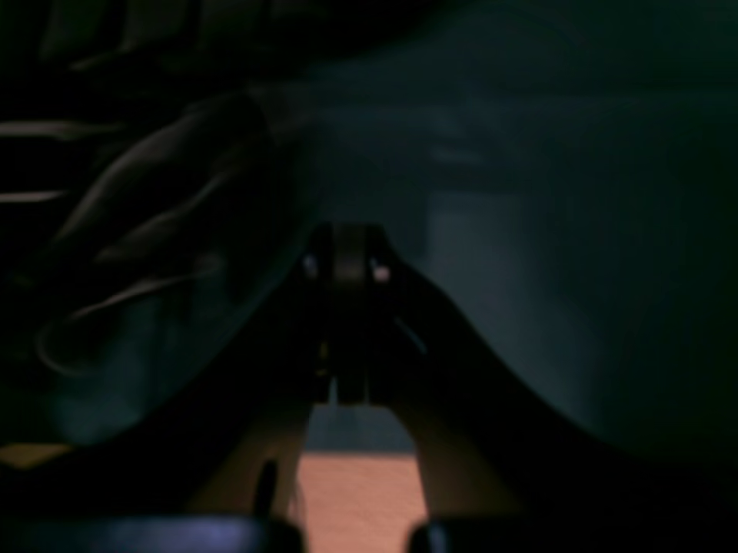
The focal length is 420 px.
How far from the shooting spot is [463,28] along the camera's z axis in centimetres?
19.2

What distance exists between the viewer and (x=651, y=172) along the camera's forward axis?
18.7cm

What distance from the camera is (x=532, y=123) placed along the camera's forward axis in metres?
0.19

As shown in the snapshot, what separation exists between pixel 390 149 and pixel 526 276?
8.3cm

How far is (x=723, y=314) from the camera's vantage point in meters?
0.18

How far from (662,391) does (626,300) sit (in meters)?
0.04

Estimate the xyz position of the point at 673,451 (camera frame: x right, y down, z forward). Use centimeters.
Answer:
(12.8, 7.3, 17.8)

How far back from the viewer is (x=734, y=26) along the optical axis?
18.9cm

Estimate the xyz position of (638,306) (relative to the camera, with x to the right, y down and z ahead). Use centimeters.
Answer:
(11.6, 1.3, 18.4)

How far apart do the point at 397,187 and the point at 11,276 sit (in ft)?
0.61

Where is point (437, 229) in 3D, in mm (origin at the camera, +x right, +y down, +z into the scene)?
(30, -21, 188)

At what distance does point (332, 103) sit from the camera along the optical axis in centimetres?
19.3

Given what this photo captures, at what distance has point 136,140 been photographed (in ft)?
0.63

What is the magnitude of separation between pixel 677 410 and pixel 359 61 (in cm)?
20.6

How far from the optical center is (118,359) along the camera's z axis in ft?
0.63

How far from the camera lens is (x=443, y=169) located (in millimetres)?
190

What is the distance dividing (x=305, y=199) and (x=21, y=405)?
16.5cm

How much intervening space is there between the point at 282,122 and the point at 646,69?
0.17m
